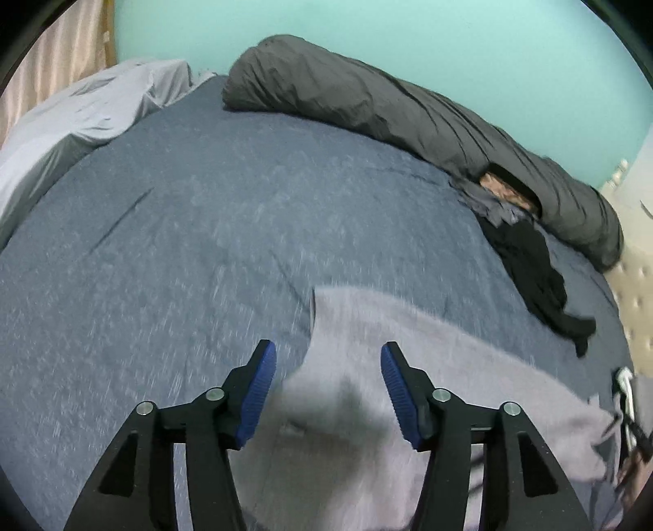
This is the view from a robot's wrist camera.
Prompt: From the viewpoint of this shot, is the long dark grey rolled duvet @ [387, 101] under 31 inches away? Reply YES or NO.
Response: YES.

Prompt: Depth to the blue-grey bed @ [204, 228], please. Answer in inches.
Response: 13.3 inches.

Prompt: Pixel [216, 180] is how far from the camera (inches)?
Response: 16.0 inches.

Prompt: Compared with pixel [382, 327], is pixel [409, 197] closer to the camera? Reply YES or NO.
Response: NO.

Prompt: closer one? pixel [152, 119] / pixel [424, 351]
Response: Pixel [424, 351].

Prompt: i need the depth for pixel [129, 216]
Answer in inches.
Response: 12.2 inches.

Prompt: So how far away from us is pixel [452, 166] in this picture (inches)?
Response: 24.7 inches.

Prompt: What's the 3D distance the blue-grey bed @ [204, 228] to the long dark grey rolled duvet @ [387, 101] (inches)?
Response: 23.5 inches.

